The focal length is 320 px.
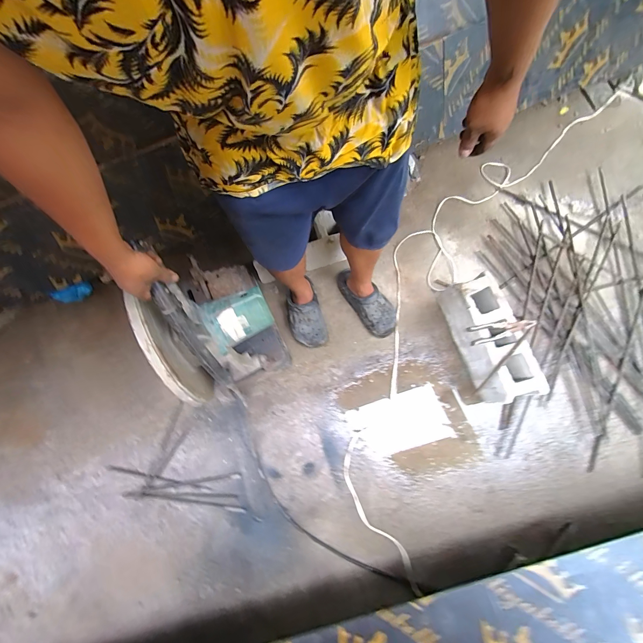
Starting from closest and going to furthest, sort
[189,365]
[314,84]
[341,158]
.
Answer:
[314,84], [341,158], [189,365]

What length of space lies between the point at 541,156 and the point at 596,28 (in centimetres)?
41.0

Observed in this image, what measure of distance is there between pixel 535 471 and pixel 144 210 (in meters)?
1.53

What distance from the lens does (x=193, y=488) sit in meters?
1.05

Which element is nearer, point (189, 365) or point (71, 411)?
point (189, 365)

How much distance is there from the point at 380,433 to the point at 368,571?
40.0cm

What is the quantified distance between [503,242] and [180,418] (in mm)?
1383

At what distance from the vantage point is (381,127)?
48.1cm

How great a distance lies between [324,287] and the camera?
1243 mm

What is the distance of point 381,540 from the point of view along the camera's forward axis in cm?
97.3

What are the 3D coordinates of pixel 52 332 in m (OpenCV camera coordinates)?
(-1.003, 0.041, 1.190)

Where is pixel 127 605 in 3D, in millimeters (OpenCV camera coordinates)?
(-584, 855, 960)

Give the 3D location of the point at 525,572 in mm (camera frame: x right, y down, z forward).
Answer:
(478, 586, 746)

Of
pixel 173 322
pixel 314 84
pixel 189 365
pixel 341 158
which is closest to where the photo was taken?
pixel 314 84

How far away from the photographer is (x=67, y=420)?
44.49 inches

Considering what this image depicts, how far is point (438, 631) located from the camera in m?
0.71

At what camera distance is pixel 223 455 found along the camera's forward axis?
1079 millimetres

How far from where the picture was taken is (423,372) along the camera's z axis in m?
1.12

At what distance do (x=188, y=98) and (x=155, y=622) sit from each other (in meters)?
1.32

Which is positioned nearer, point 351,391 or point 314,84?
point 314,84

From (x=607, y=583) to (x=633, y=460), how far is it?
1.517 ft

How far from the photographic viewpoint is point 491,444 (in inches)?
41.21
